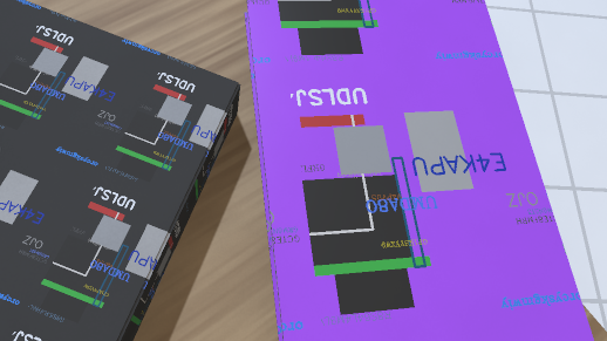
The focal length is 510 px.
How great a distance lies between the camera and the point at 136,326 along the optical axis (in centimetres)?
18.1

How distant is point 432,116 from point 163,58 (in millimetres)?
120

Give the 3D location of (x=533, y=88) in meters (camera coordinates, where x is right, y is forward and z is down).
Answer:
(0.116, 0.263, -0.042)

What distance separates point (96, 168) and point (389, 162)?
0.118 meters

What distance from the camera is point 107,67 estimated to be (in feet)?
0.645

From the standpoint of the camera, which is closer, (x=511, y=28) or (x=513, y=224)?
(x=513, y=224)

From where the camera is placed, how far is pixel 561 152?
251mm

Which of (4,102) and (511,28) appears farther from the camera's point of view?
(511,28)

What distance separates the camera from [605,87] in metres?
0.271

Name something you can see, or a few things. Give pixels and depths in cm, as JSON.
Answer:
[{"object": "book", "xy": [406, 191], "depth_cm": 21.3}]

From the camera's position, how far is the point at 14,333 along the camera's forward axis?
157mm

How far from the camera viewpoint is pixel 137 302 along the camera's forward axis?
16.7cm

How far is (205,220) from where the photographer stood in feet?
0.681

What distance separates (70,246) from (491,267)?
0.160 metres

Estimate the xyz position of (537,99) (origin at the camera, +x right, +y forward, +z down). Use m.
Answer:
(0.117, 0.261, -0.036)

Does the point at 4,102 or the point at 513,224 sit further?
the point at 513,224

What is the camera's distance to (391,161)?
21.7 cm

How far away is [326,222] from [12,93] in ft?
0.428
